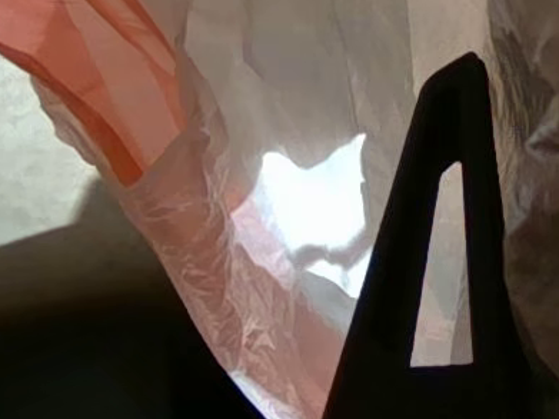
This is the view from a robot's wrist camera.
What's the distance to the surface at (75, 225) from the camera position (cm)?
54.3 centimetres

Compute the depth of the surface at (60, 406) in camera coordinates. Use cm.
52.9 centimetres

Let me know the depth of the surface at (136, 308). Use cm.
58.4 centimetres

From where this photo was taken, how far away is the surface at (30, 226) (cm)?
54.2 centimetres

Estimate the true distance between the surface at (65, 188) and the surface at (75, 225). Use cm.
3.0 centimetres

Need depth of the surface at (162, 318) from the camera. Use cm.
57.4 centimetres

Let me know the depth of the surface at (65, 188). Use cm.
52.0 centimetres

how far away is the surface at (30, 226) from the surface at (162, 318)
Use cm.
9.1 centimetres

